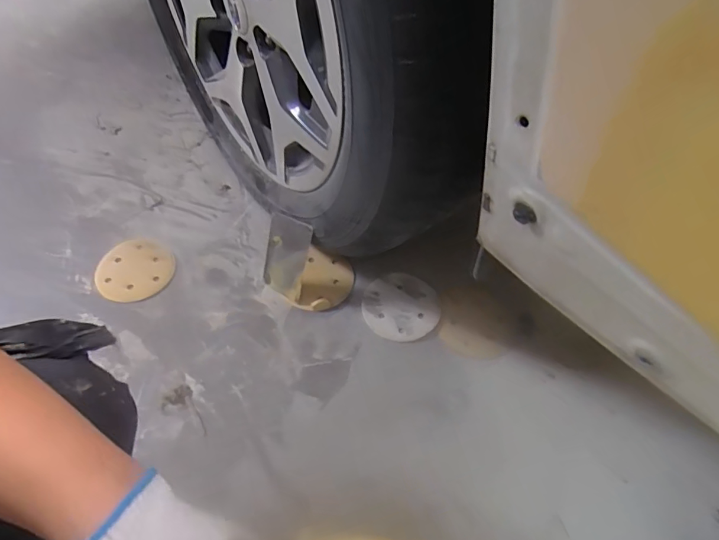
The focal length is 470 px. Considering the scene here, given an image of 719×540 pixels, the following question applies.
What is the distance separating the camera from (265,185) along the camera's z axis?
73.7 centimetres

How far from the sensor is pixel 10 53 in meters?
1.122

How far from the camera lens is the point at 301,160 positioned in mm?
621

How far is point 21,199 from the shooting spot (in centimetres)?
85.8

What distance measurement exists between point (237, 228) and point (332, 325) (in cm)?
24.3

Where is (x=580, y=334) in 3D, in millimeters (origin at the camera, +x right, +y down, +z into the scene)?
(327, 96, 701)

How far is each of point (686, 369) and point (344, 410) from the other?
42.1cm

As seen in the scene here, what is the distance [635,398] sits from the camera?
64.7 cm

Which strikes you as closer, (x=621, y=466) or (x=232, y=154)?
(x=621, y=466)

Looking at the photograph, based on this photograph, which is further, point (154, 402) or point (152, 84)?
point (152, 84)

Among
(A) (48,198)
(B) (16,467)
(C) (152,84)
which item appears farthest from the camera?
(C) (152,84)

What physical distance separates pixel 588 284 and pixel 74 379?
0.383 meters

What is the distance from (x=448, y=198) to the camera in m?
0.501

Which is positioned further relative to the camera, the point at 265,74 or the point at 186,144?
the point at 186,144

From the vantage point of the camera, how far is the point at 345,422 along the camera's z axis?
2.037 feet

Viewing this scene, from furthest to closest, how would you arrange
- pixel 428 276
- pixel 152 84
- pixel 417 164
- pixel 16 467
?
1. pixel 152 84
2. pixel 428 276
3. pixel 417 164
4. pixel 16 467

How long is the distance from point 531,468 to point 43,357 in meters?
0.546

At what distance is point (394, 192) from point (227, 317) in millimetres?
375

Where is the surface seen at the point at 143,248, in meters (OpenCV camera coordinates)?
(-0.351, -0.035, 0.772)

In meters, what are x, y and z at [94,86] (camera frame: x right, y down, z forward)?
(-0.584, -0.404, 1.044)

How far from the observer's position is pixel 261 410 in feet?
2.076

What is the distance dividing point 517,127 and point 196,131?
0.799m

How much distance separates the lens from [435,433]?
0.613 metres
